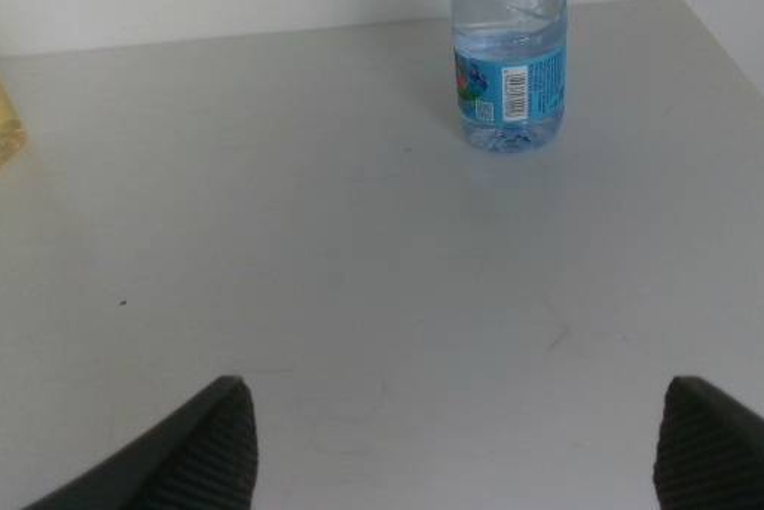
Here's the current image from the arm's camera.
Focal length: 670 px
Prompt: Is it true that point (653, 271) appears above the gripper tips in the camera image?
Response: Yes.

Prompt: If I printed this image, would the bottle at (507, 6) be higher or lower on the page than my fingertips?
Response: Higher.

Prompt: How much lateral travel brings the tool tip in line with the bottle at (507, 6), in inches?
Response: Right 1.5 inches.

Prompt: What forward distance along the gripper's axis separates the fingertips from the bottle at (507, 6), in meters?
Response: 0.281 meters.

